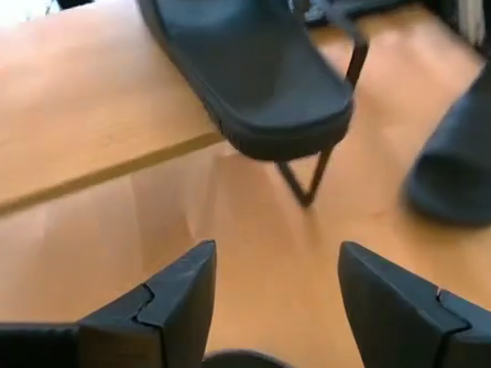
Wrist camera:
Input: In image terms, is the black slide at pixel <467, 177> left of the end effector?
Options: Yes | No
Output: No
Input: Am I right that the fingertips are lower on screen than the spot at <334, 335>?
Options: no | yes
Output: no
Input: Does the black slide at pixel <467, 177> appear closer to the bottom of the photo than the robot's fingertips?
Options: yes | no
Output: no
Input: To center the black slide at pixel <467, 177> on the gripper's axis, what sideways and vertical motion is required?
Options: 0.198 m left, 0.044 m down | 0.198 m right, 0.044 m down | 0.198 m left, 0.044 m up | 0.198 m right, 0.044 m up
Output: 0.198 m right, 0.044 m down
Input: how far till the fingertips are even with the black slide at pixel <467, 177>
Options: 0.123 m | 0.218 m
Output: 0.218 m
